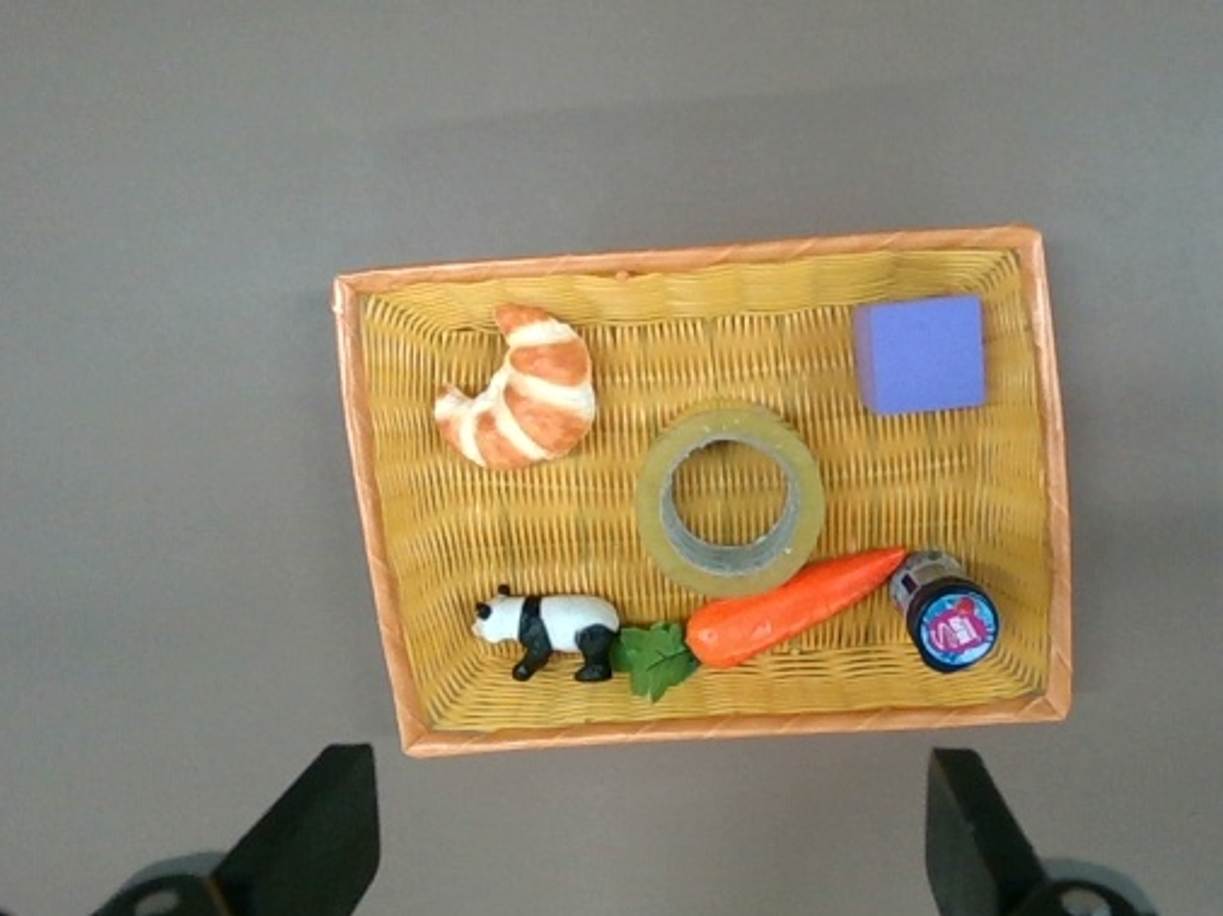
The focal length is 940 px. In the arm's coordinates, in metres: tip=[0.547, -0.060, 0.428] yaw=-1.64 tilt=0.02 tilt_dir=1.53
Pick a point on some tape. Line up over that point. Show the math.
Tape: pixel (661, 503)
Where the gripper would land: (707, 488)
Gap right in the picture ≈ -0.026 m
Gap up in the picture ≈ -0.003 m
Picture right, in the arm's axes = (cos(yaw), sin(yaw)) = (cos(-1.64), sin(-1.64)) = (-0.069, -0.998)
Picture up, in the arm's axes = (-sin(yaw), cos(yaw)) = (0.998, -0.069)
Move = gap right × picture right + gap up × picture up = -0.026 × (-0.069, -0.998) + (-0.003) × (0.998, -0.069) = (-0.001, 0.026) m
Goal = tip + move = (0.547, -0.060) + (-0.001, 0.026) = (0.546, -0.034) m
Distance to move = √((-0.001)² + 0.026²) = 0.026 m
Already lined up (within 0.02 m)? 0.026 ≥ 0.02, so no
